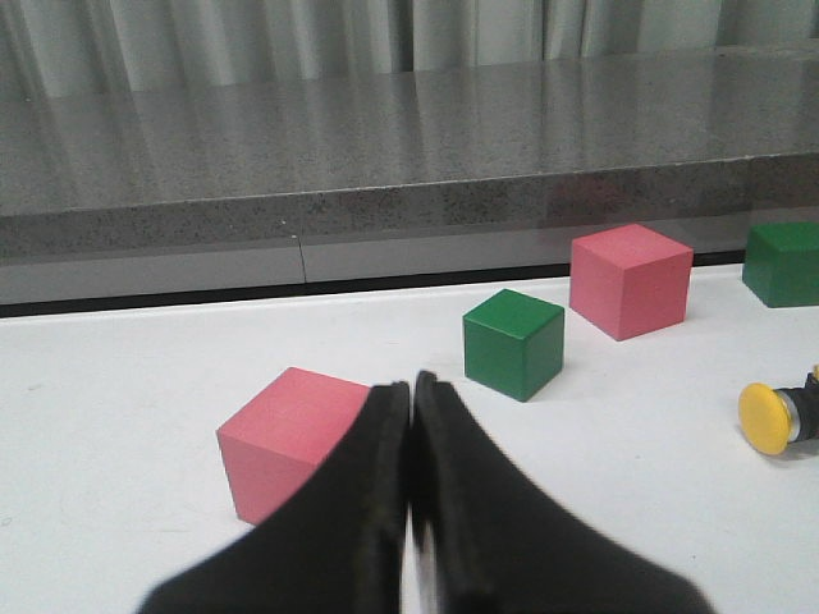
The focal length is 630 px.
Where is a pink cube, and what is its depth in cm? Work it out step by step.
Position in the image: (291, 439)
Edges: (229, 484), (347, 381)
Span in the image = sqrt((347 - 229)**2 + (484 - 381)**2) = 157 px
Physical span ~ 7.8 cm
Distance from the camera = focal length * physical span / span in the image = 630 * 7.8 / 157 = 31.3 cm
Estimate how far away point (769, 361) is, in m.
0.429
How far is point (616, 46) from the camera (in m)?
1.144
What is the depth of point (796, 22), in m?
1.120
